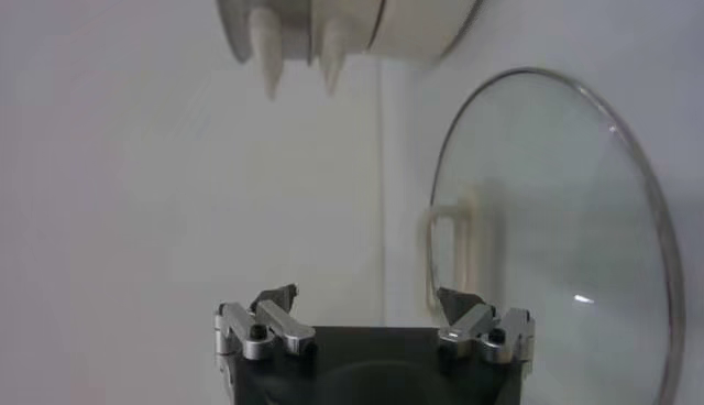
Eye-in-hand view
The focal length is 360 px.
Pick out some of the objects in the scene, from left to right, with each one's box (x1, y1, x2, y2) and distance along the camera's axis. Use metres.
- white cylindrical appliance: [218, 0, 477, 99]; 0.291 m
- clear glass lid: [430, 68, 684, 405]; 0.246 m

